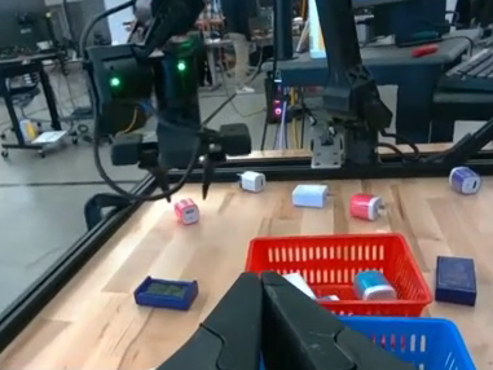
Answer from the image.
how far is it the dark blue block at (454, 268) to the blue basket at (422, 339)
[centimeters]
Approx. 15.3 cm
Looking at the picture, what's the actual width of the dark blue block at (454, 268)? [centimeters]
Approx. 3.5 cm
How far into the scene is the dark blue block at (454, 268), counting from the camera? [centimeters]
Approx. 42.6 cm
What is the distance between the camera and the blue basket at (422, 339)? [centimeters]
Approx. 30.8 cm
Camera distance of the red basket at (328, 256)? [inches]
Approx. 17.3 in
